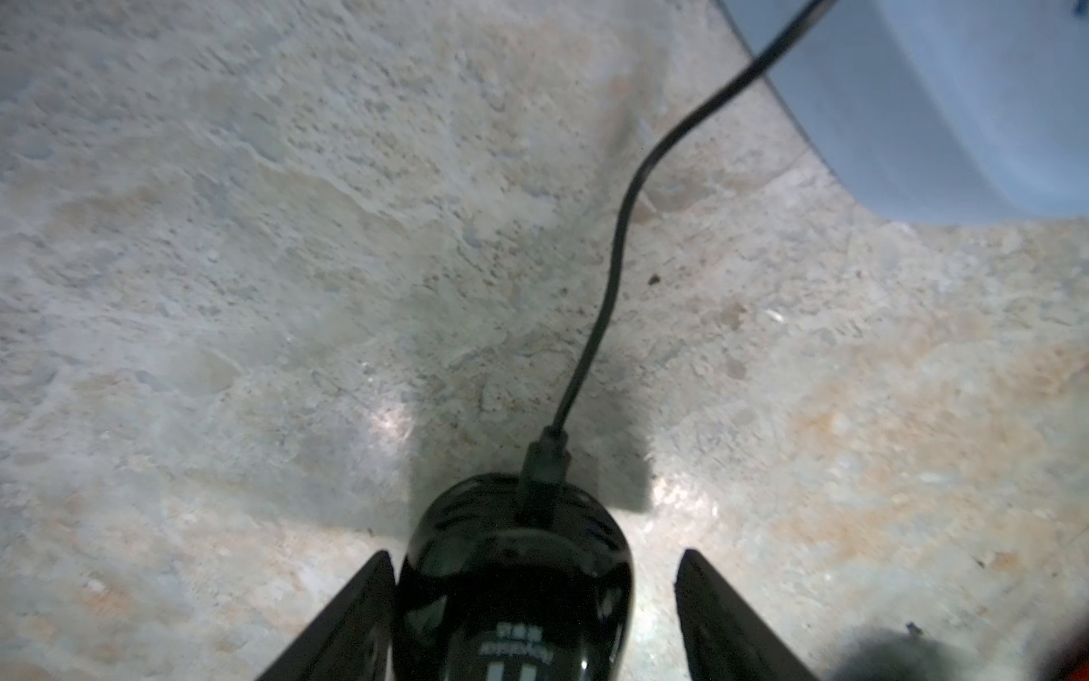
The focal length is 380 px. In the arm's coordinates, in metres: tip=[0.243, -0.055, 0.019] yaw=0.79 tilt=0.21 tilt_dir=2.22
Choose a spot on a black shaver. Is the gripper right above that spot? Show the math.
Black shaver: at (511, 588)
Going straight down, the gripper lands at: (537, 564)
Error right in the image: about -0.006 m
Error up in the image: about 0.013 m (measured in the arm's xy plane; from this camera angle, the point appears below the landing spot)
Image right, in the arm's axes = (cos(yaw), sin(yaw)) = (cos(0.79), sin(0.79)) = (0.704, 0.710)
Image up, in the arm's axes = (-sin(yaw), cos(yaw)) = (-0.710, 0.704)
Move = error right * image right + error up * image up = -0.006 * (0.704, 0.710) + 0.013 * (-0.710, 0.704) = (-0.013, 0.005) m
Target = tip + move = (0.243, -0.055) + (-0.013, 0.005) = (0.230, -0.050) m
Length of the move = sqrt((-0.013)^2 + 0.005^2) = 0.014 m
Lined up (within 0.02 m)? 0.014 < 0.02, so yes
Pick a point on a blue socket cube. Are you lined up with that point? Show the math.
Blue socket cube: at (942, 100)
Going straight down, the gripper lands at: (537, 564)
Error right in the image: about 0.061 m
Error up in the image: about 0.092 m
Image right, in the arm's axes = (cos(yaw), sin(yaw)) = (cos(0.79), sin(0.79)) = (0.704, 0.710)
Image up, in the arm's axes = (-sin(yaw), cos(yaw)) = (-0.710, 0.704)
Move = error right * image right + error up * image up = 0.061 * (0.704, 0.710) + 0.092 * (-0.710, 0.704) = (-0.022, 0.108) m
Target = tip + move = (0.243, -0.055) + (-0.022, 0.108) = (0.221, 0.053) m
Length of the move = sqrt((-0.022)^2 + 0.108^2) = 0.110 m
Lined up (within 0.02 m)? 0.110 >= 0.02, so no
